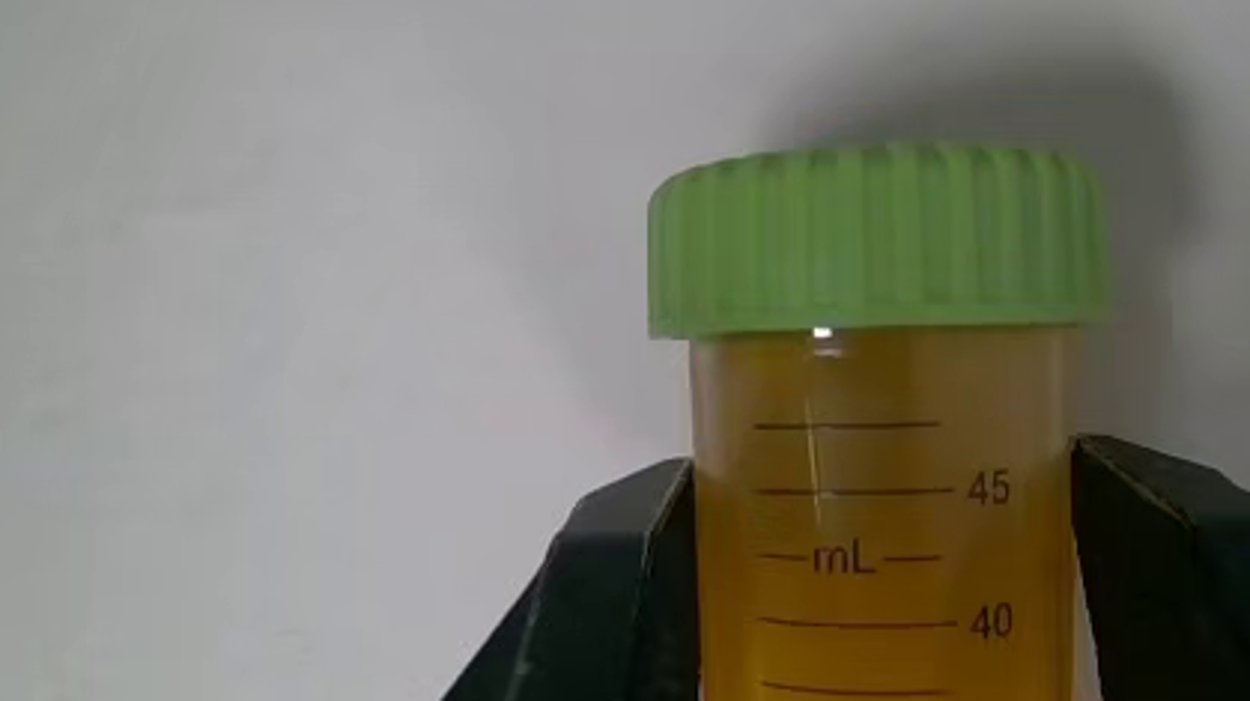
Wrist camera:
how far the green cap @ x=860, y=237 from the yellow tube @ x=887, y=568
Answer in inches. 0.9 in
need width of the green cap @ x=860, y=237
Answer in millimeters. 12 mm
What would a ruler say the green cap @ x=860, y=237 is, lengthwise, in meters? 0.033 m
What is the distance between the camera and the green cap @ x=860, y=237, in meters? 0.080 m
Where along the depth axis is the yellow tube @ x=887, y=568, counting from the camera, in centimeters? 8.4 cm
